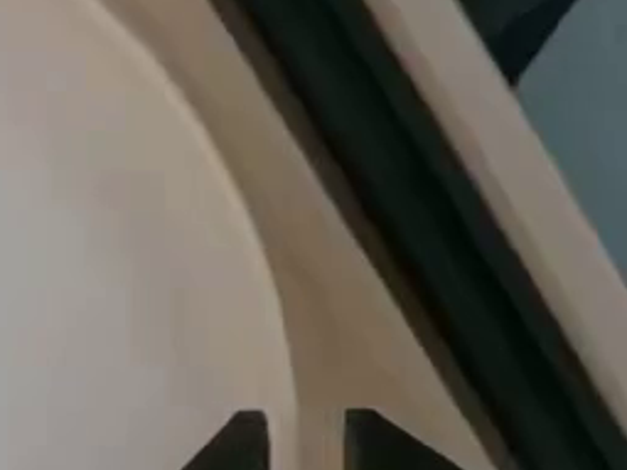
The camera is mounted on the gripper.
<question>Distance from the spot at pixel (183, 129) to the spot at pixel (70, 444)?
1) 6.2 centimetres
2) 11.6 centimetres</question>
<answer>1</answer>
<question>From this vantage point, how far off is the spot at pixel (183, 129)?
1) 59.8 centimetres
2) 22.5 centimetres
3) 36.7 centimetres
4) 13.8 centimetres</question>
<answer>4</answer>
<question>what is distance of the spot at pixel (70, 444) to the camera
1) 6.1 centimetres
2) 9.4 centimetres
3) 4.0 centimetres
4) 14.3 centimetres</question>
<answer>4</answer>
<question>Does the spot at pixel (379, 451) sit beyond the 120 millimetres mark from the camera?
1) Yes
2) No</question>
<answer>2</answer>
